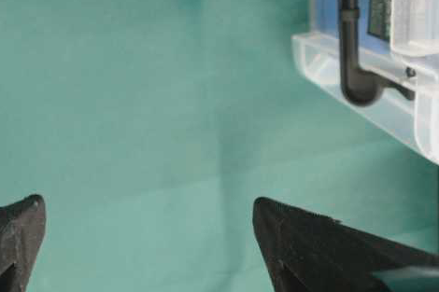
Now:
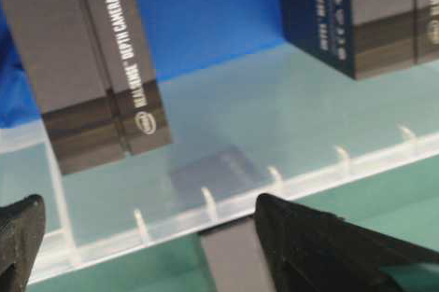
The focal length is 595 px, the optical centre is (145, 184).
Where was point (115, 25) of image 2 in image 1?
out of view
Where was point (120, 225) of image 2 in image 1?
out of view
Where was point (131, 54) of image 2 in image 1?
out of view
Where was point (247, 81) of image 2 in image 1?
out of view
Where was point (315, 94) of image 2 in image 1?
out of view
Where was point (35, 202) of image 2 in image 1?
on the gripper
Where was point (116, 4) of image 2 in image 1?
out of view
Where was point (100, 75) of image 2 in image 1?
out of view
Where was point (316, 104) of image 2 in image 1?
out of view
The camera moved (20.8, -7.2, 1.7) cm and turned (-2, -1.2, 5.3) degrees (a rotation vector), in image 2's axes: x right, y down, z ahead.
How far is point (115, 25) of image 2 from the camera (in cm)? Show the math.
In image 1: out of view, so can't triangulate
Depth ≈ 25.1 cm
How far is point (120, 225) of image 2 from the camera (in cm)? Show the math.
In image 1: out of view, so can't triangulate
Depth ≈ 24.7 cm
